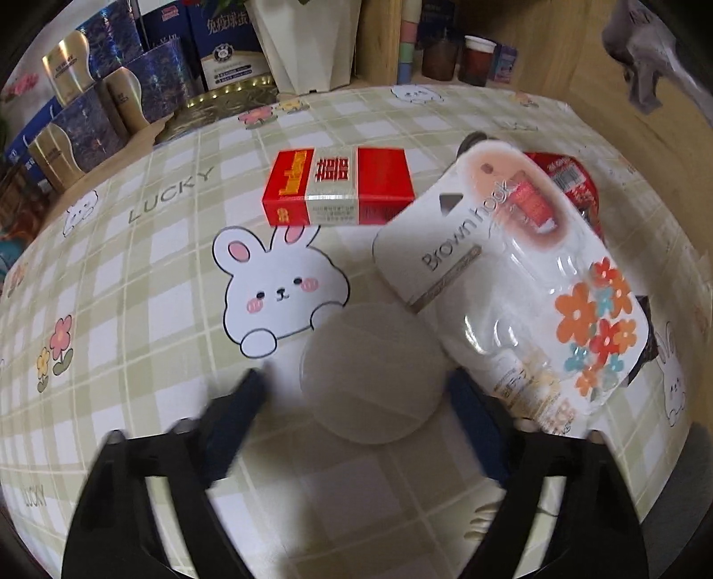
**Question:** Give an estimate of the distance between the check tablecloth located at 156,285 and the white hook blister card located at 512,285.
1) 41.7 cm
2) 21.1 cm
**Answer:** 2) 21.1 cm

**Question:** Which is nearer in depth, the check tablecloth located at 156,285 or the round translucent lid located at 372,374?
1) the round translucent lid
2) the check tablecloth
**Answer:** 1) the round translucent lid

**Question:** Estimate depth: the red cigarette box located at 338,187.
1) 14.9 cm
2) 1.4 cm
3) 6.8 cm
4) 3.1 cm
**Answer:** 1) 14.9 cm

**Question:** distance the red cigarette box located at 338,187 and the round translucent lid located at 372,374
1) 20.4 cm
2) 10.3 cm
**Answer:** 2) 10.3 cm

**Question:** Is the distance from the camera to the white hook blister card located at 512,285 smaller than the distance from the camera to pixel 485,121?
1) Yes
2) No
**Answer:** 1) Yes

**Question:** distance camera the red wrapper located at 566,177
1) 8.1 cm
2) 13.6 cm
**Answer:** 2) 13.6 cm

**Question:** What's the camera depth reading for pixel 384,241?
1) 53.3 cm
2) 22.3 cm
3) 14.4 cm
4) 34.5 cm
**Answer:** 3) 14.4 cm

